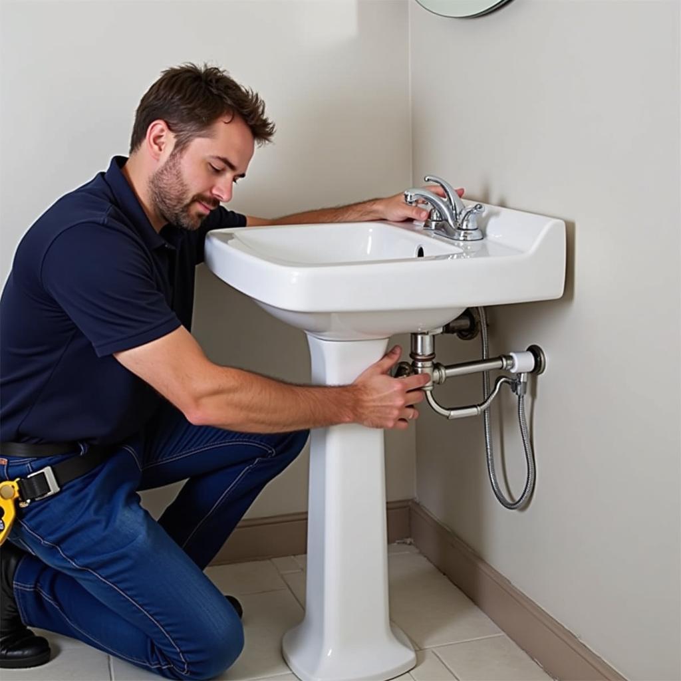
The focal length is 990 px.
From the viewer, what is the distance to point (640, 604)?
5.05 ft

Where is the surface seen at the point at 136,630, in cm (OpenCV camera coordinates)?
(-36, 51, 175)

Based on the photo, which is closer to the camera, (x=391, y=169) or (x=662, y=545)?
(x=662, y=545)

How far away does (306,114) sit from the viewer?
2186mm

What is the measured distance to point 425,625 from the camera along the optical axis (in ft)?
6.53

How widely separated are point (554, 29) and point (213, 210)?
29.0 inches

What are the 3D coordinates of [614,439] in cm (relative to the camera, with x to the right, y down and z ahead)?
(43, 16, 157)

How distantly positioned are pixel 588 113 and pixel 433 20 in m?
0.66

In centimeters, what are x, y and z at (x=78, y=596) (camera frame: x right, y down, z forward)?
(-47, 46, 179)

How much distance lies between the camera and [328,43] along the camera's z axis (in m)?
2.16

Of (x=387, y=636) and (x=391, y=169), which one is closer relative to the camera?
(x=387, y=636)

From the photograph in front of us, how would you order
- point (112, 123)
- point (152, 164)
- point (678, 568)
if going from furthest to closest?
point (112, 123) > point (152, 164) > point (678, 568)

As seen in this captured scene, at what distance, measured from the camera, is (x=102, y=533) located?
166 centimetres

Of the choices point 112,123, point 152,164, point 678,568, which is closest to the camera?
point 678,568

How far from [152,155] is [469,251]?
57cm

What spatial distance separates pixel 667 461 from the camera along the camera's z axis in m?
1.44

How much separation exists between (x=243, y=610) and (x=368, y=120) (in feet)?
3.64

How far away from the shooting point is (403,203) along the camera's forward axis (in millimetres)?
1942

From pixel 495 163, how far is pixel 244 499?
82 centimetres

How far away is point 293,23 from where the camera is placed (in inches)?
84.0

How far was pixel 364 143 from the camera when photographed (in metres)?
2.24

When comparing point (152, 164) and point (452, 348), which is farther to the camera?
point (452, 348)

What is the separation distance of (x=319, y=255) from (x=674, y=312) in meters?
0.77
